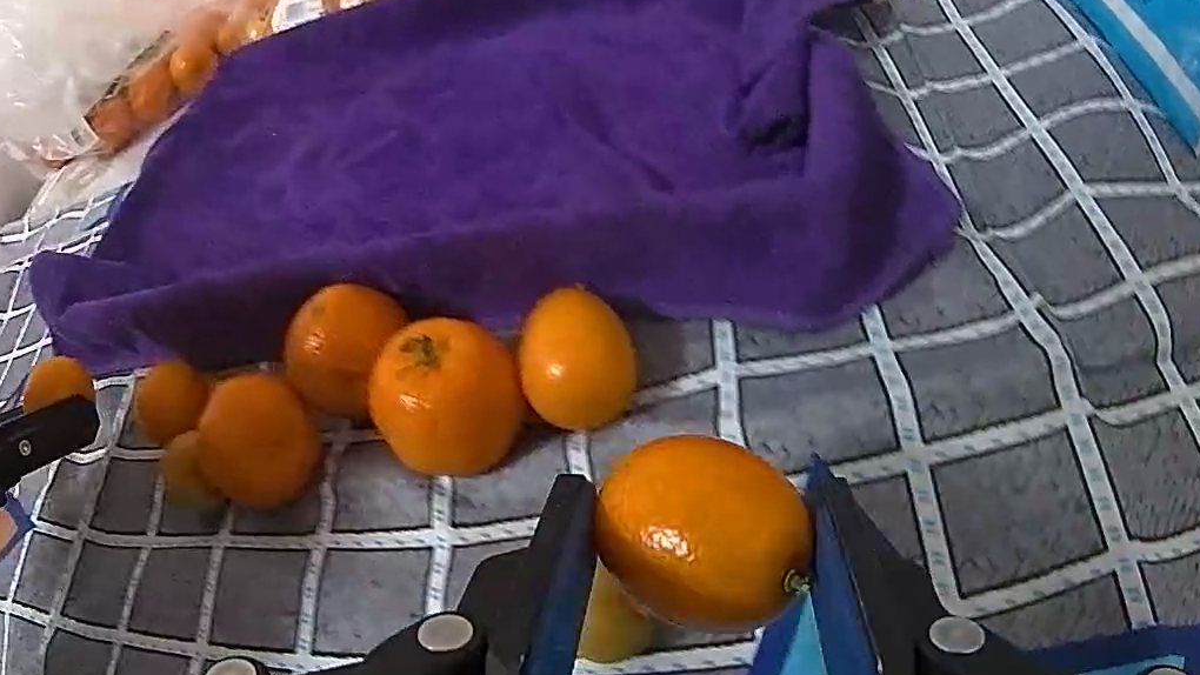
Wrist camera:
The purple towel at (638, 121) — depth?
=> About 274 mm.
Find the true width of the oval orange fruit at (702, 530).
=> Something like 33 mm.
Tell me the distance from the viewpoint to the oval orange fruit at (702, 530).
=> That's 100 mm.
